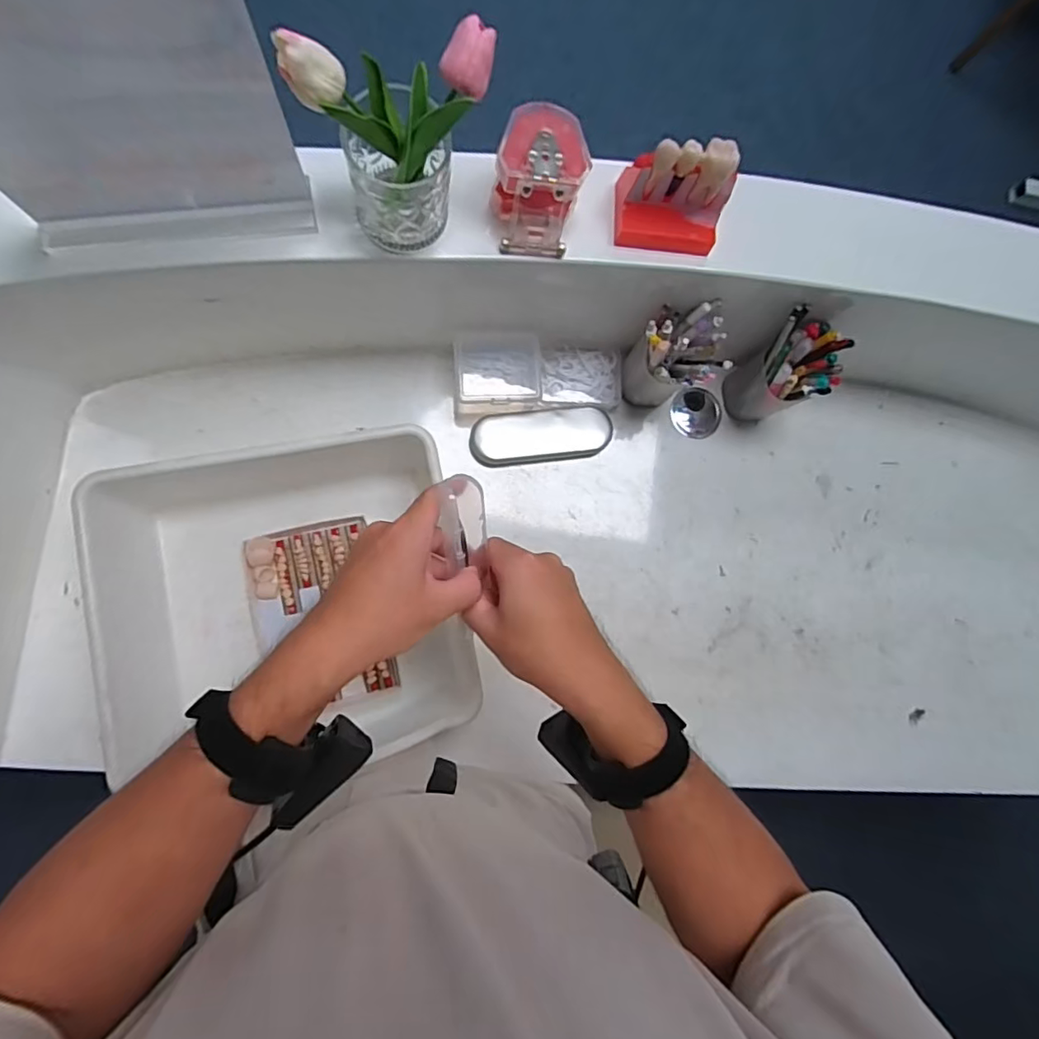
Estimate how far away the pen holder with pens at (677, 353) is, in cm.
64.9
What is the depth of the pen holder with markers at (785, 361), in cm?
66.4
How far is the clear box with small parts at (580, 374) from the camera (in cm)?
69.7
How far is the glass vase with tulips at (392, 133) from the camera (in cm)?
42.5
